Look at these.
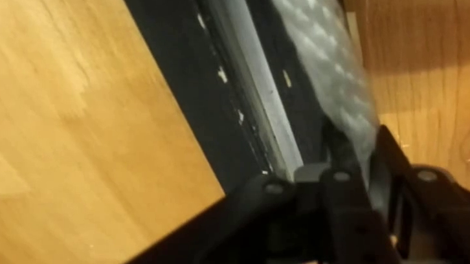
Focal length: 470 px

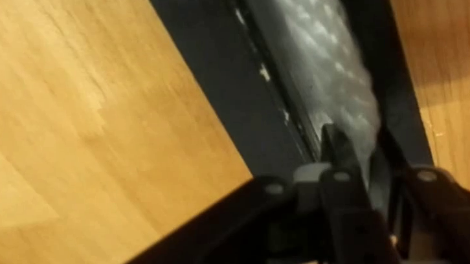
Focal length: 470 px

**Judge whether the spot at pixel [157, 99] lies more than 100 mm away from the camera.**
yes

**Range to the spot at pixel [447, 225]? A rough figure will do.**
97 mm

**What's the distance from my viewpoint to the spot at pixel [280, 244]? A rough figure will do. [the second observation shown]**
122 mm

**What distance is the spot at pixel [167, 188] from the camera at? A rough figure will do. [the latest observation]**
294 mm

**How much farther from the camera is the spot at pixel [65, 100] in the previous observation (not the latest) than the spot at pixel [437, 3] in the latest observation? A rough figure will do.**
82 mm

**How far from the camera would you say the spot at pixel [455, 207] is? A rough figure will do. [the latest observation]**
105 mm

